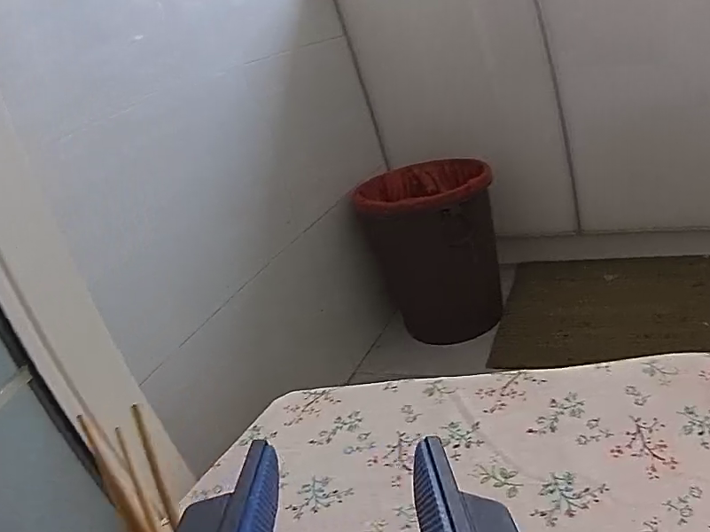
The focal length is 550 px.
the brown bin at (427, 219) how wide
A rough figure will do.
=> 22 cm
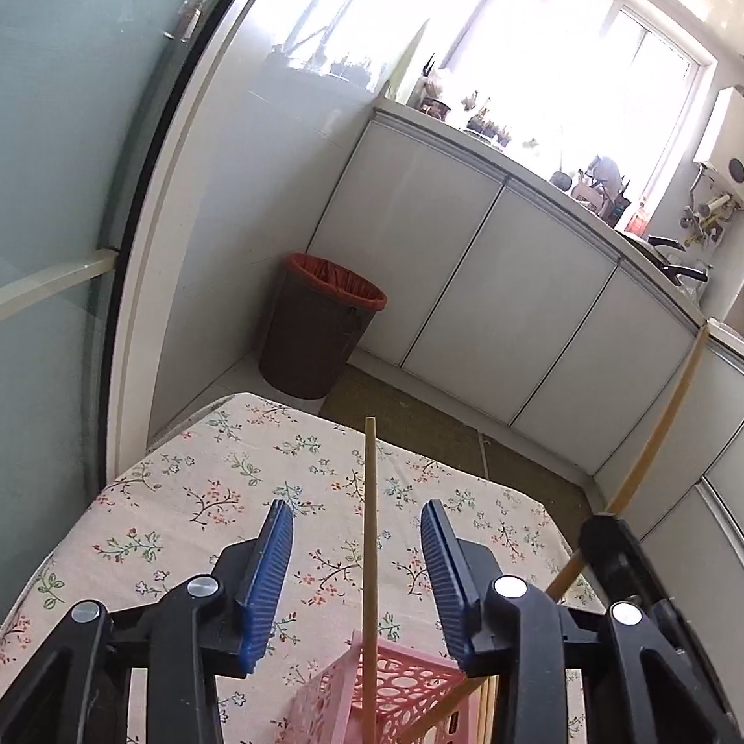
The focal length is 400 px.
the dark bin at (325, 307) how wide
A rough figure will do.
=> 21 cm
